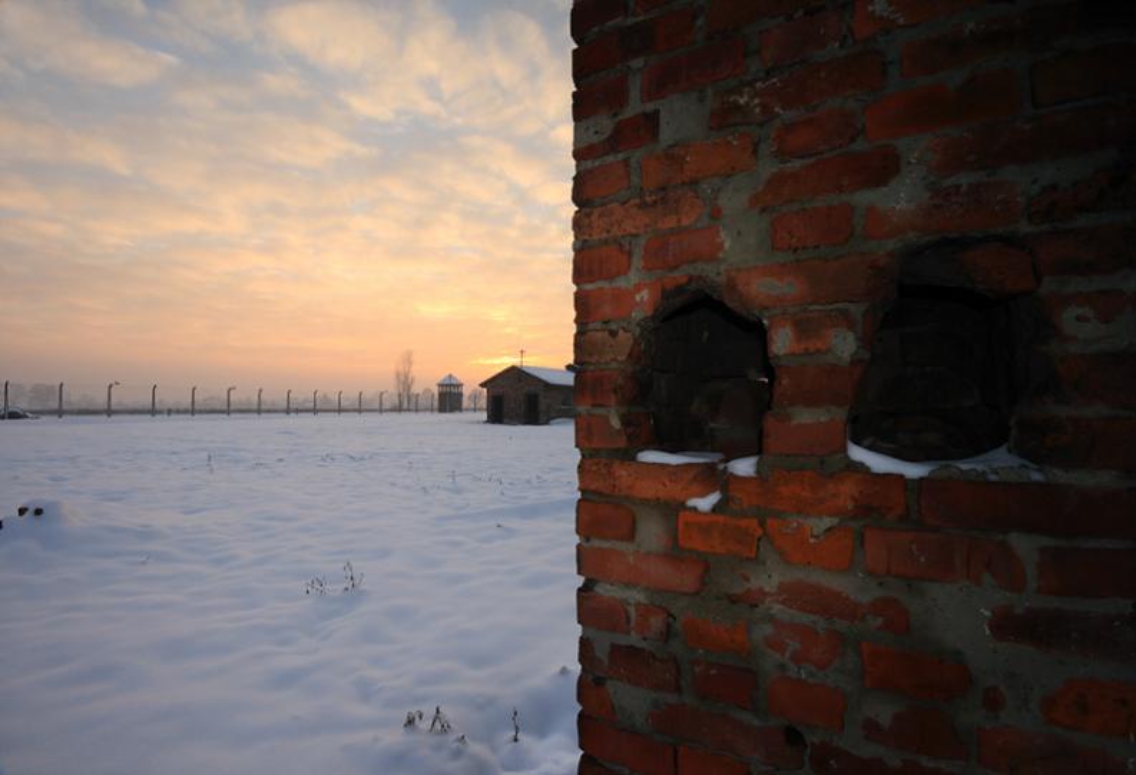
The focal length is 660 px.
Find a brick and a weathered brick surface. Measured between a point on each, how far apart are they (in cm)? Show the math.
Brick: at (798, 89), depth: about 95.6 cm
Weathered brick surface: at (641, 569), depth: about 106.1 cm
Gap in the image plane: about 75.6 cm
Depth gap = 106.1 - 95.6 = 10.5 cm
Distance = sqrt(gap in the image plane^2 + depth gap^2) = sqrt(75.6^2 + 10.5^2) = 76.3 cm
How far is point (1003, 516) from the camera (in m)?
0.836
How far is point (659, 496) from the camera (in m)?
1.053
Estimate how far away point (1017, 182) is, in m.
0.835
